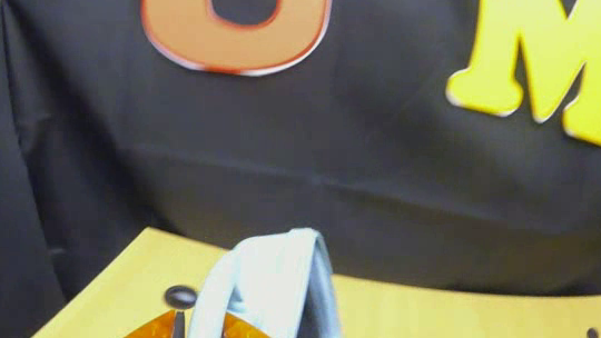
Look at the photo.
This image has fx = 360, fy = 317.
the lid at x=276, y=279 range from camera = 16.4 cm
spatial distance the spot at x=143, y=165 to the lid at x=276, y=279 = 43.7 cm
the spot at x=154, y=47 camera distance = 45.5 cm
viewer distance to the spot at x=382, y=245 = 53.7 cm
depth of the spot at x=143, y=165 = 52.4 cm
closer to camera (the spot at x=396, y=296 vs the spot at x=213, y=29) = the spot at x=213, y=29
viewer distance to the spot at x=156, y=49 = 45.7 cm
